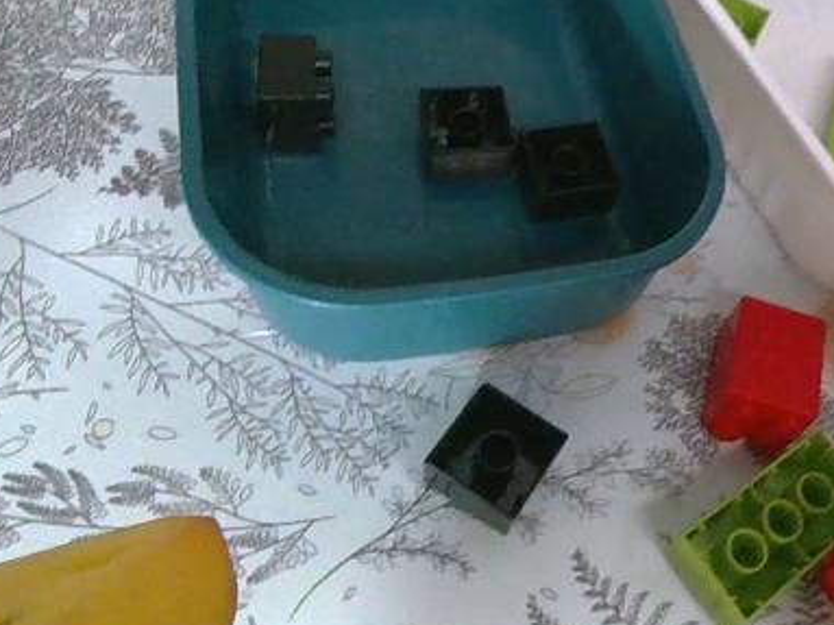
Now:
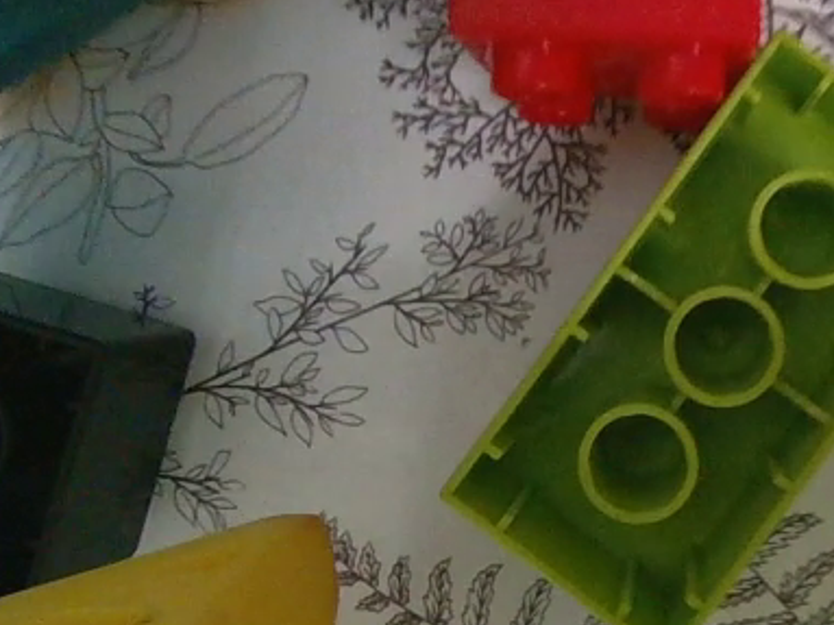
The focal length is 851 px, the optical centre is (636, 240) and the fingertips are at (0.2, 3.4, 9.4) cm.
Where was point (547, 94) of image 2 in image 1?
[746, 418]
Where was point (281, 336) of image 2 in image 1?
[581, 471]
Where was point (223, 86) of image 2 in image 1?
[582, 371]
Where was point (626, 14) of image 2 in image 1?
[777, 401]
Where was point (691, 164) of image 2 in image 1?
[783, 457]
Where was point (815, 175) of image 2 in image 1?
[821, 475]
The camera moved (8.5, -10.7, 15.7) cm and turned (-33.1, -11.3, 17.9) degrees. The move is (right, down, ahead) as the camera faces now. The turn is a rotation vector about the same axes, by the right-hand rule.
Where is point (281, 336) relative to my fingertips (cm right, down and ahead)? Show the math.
Same point in image 1: (581, 471)
Lens distortion: small
With the camera's turn undone = (581, 471) rotated by (33.1, 11.3, -17.9) degrees = (748, -50)
Shift in x = 748 - 281 = 467 px
Pixels from centre = 748 - 636 = 112 px
Depth = (focal length * move right - pixels from centre * move ahead) / shift = (851 * 8.5 - 112 * 15.7) / 467 = (7233.5 - 1758.4) / 467 = 5475.1 / 467 = 11.7 cm
Right of the camera = (x - centre x) * depth / focal length = (281 - 636) * 11.7 / 851 = -4.9 cm
Down from the camera = (y - centre y) * depth / focal length = (336 - 240) * 11.7 / 851 = 1.3 cm
Offset = (right, down, depth) - fingertips = (-4.9, 1.3, 11.7) - (0.2, 3.4, 9.4) = (-5.1, -2.1, 2.3) cm
Would the fingertips close on that exact spot? no
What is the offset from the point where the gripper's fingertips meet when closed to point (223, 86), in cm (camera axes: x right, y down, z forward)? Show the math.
Same point in image 1: (582, 371)
Lens distortion: small
With the camera's turn undone = (582, 371) rotated by (33.1, 11.3, -17.9) degrees = (719, -156)
Shift in x = 719 - 223 = 496 px
Pixels from centre = 719 - 636 = 83 px
Depth = (focal length * move right - pixels from centre * move ahead) / shift = (851 * 8.5 - 83 * 15.7) / 496 = (7233.5 - 1303.1) / 496 = 5930.4 / 496 = 12.0 cm
Right of the camera = (x - centre x) * depth / focal length = (223 - 636) * 12.0 / 851 = -5.8 cm
Down from the camera = (y - centre y) * depth / focal length = (86 - 240) * 12.0 / 851 = -2.2 cm
Offset = (right, down, depth) - fingertips = (-5.8, -2.2, 12.0) - (0.2, 3.4, 9.4) = (-6.0, -5.6, 2.6) cm
Would the fingertips close on that exact spot? no
